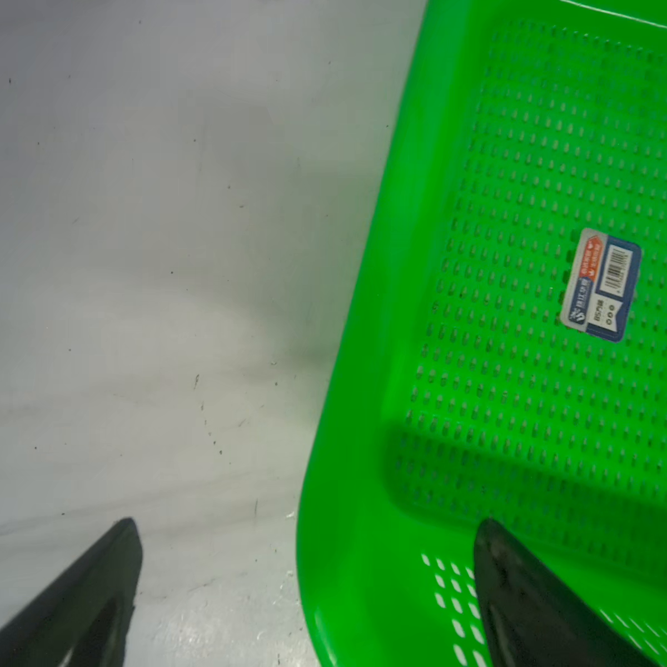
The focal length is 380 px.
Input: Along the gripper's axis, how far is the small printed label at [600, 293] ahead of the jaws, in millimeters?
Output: 128 mm
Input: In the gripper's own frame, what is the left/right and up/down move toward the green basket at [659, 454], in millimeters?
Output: right: 182 mm / down: 54 mm
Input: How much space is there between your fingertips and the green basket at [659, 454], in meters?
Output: 0.207 m
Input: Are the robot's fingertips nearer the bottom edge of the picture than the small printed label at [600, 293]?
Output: yes
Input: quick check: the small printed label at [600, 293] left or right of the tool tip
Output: right
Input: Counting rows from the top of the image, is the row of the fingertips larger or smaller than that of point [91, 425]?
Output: larger
